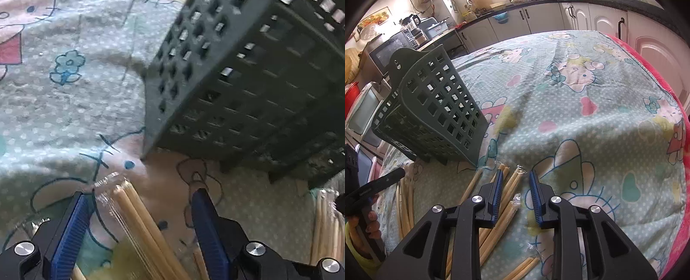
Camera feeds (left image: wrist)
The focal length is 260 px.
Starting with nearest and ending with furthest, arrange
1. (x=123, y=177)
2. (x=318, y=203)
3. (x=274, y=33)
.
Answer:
1. (x=274, y=33)
2. (x=123, y=177)
3. (x=318, y=203)

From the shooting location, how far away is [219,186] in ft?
0.534

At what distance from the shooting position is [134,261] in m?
0.117

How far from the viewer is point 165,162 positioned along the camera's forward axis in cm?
14.8

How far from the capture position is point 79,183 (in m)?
0.115

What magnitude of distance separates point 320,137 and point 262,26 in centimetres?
10.1

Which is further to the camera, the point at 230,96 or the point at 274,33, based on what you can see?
the point at 230,96

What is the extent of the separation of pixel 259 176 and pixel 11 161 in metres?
0.161

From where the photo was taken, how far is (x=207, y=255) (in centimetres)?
8.9

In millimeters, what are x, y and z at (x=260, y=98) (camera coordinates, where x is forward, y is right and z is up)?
(113, 40, 18)

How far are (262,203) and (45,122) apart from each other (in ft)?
0.488

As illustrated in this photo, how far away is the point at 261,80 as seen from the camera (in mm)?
103

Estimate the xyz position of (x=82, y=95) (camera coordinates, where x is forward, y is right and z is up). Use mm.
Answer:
(144, -51, 26)

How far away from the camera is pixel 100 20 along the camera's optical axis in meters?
0.179

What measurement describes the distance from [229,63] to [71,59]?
10.4 cm

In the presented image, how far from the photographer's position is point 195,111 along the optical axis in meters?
0.120

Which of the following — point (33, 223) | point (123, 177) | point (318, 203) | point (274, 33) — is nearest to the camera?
point (274, 33)

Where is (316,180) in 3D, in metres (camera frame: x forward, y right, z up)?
(0.211, 0.131, -0.036)

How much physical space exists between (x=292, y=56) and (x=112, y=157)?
0.094 metres

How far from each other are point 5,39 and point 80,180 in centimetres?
10.3

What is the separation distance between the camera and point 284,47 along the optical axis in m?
0.086

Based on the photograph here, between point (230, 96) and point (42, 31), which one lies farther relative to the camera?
point (42, 31)

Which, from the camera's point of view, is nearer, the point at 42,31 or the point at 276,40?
the point at 276,40
